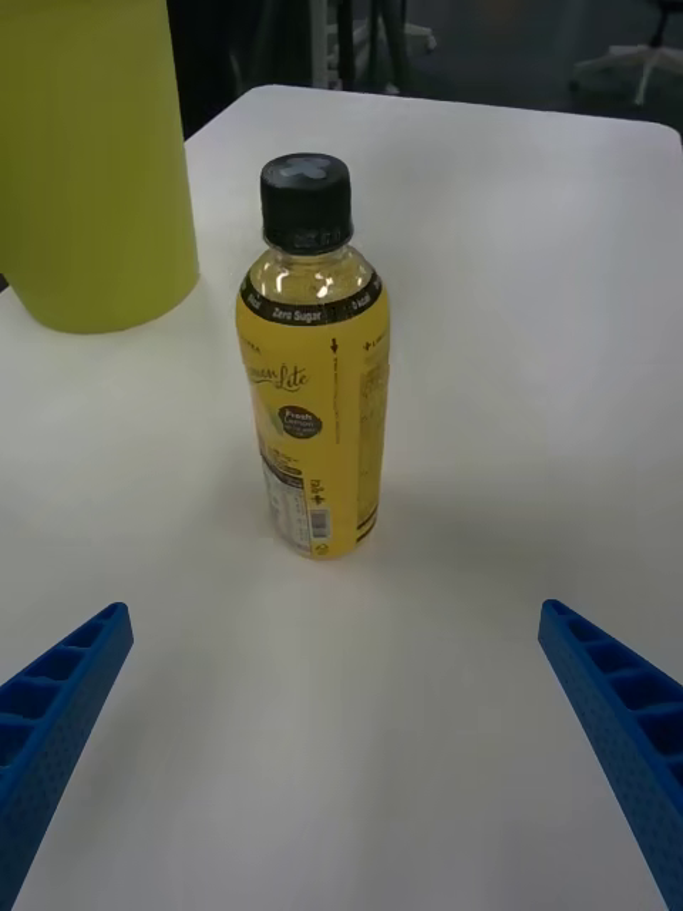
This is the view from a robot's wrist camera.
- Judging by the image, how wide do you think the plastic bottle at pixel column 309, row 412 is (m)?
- Somewhere near 0.059 m.
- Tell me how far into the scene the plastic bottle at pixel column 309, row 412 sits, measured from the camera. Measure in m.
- Maybe 0.226 m.
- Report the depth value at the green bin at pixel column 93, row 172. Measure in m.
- That's 0.365 m.
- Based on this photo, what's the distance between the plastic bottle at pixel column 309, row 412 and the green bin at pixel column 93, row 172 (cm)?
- Looks like 26.5 cm.
